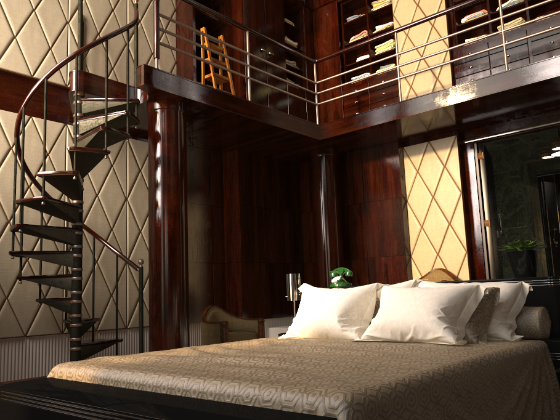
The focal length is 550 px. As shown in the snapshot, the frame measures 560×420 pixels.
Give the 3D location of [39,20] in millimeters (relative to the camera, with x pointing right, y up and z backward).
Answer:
(-2035, 1605, -4624)

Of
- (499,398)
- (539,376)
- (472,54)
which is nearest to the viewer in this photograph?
(499,398)

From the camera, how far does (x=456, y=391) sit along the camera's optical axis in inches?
66.5

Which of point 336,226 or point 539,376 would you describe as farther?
point 336,226

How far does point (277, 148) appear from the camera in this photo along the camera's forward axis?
5963 millimetres

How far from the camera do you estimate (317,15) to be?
691 cm

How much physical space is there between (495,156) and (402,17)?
2.12m

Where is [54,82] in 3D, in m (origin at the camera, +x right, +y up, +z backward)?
(-1.92, 1.09, -4.65)

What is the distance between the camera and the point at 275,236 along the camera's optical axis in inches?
244

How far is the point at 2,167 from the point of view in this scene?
4218 millimetres

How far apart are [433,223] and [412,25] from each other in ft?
6.37

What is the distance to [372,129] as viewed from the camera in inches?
213

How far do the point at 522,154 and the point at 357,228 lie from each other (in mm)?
2306

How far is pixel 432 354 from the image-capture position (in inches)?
79.8

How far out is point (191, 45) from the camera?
18.4 ft

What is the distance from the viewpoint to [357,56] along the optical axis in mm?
6848

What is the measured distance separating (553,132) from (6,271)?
567 cm

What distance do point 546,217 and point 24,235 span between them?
5776 mm

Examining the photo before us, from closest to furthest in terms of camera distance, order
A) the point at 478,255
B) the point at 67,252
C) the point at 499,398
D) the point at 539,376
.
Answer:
the point at 499,398, the point at 539,376, the point at 67,252, the point at 478,255

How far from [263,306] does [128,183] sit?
6.45ft

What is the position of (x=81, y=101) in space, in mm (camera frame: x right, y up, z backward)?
(-1512, 824, -4157)

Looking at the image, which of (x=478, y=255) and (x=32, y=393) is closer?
(x=32, y=393)

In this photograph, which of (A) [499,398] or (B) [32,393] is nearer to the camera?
(B) [32,393]
